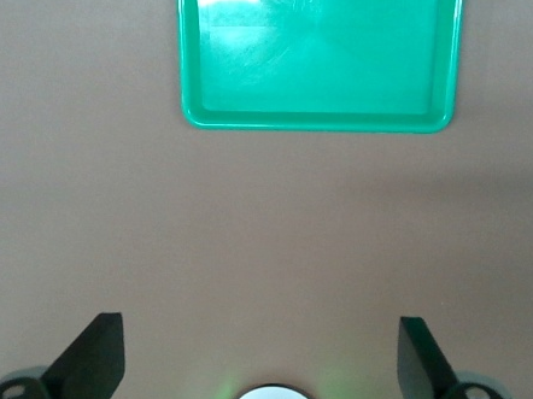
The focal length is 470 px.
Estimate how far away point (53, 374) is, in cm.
11.6
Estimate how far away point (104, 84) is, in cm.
61.2
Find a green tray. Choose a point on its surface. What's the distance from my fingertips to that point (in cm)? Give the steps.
Where the fingertips would meet: at (261, 344), depth ≈ 16.4 cm
Green tray: at (322, 121), depth ≈ 59.3 cm
Ahead = object depth − fingertip depth = 59.3 − 16.4 = 42.9 cm
Right of the fingertips ≈ 5.0 cm
Down from the fingertips ≈ -12.1 cm
Distance = √(ahead² + right² + down²) = √(42.9² + 5.0² + (-12.1)²) = 44.9 cm
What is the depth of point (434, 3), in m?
0.563
